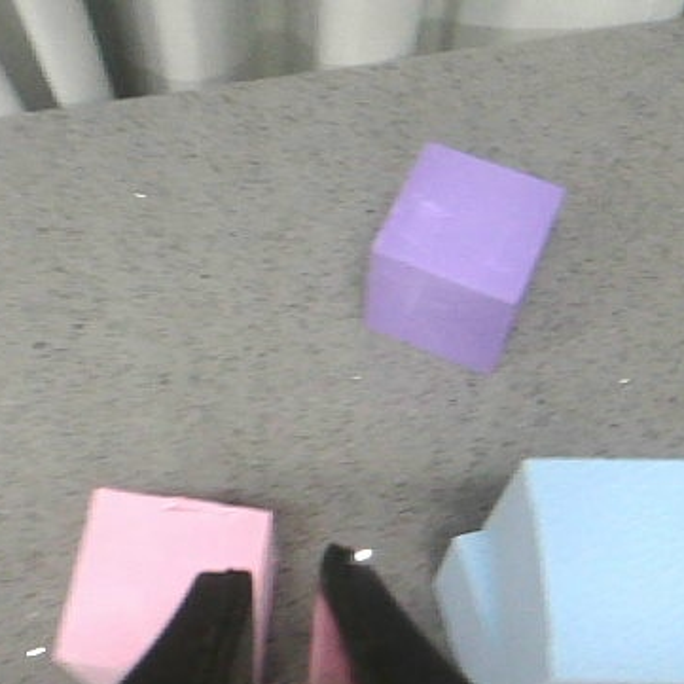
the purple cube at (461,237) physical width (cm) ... 5.9
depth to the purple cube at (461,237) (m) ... 0.359
